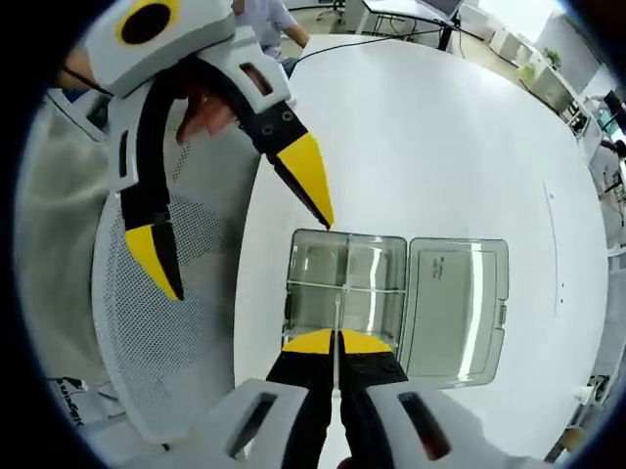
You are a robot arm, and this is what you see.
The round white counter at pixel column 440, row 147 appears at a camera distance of 27.5 centimeters.
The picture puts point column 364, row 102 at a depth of 30.2 centimeters.
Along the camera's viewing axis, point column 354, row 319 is 22.5 centimeters out.
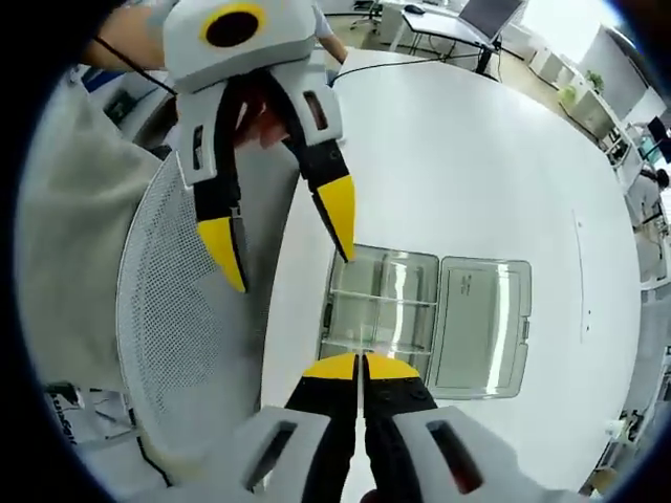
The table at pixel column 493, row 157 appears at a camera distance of 33.1 centimeters.
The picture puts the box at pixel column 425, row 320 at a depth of 23.7 centimeters.
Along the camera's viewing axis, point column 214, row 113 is 7.9 centimeters out.
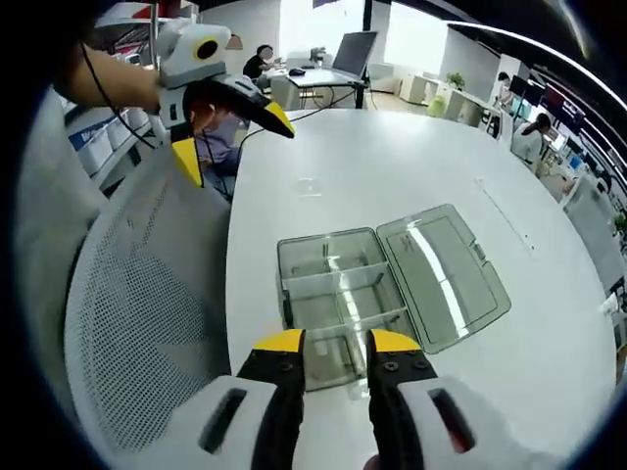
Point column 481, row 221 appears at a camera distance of 33.9 centimeters.
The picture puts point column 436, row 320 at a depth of 18.2 centimeters.
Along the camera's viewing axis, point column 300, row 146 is 46.3 centimeters out.
